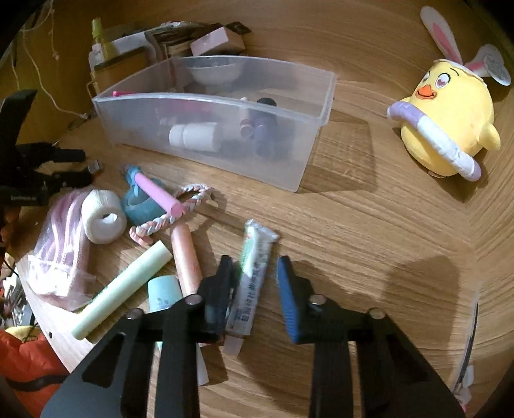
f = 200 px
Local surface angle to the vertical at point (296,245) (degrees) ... 90
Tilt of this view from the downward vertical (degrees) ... 36
